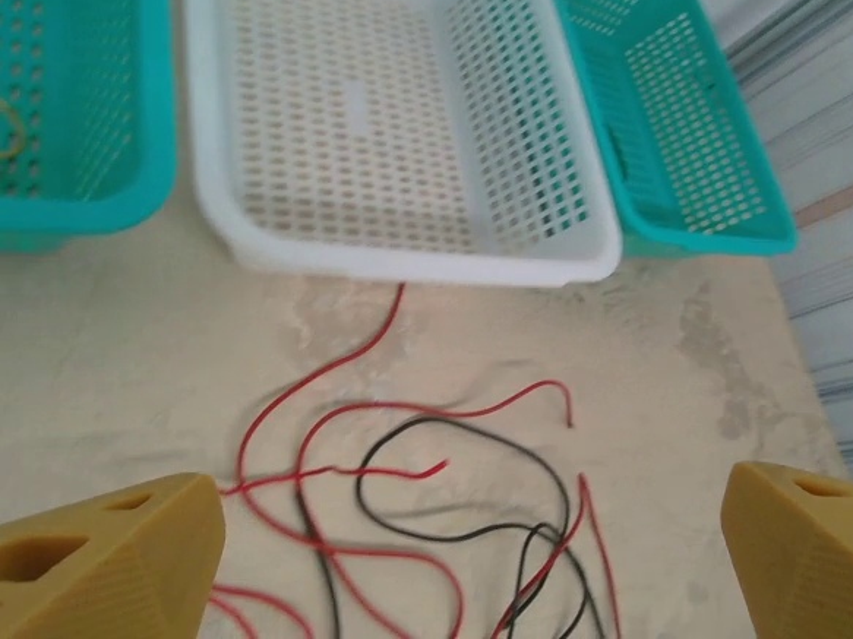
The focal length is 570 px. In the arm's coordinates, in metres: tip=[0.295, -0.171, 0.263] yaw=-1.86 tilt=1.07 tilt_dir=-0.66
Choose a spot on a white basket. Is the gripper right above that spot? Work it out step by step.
White basket: at (391, 126)
Going straight down, the gripper lands at: (181, 557)
Offset right in the image ≈ 0.077 m
Offset up in the image ≈ 0.305 m
Image right, in the arm's axes = (cos(yaw), sin(yaw)) = (cos(-1.86), sin(-1.86)) = (-0.285, -0.958)
Image up, in the arm's axes = (-sin(yaw), cos(yaw)) = (0.958, -0.285)
Move = offset right * image right + offset up * image up = 0.077 * (-0.285, -0.958) + 0.305 * (0.958, -0.285) = (0.270, -0.161) m
New position = tip + move = (0.295, -0.171) + (0.270, -0.161) = (0.565, -0.332) m
Distance to move = sqrt(0.270^2 + (-0.161)^2) = 0.314 m
Lined up (within 0.02 m)? 0.314 >= 0.02, so no
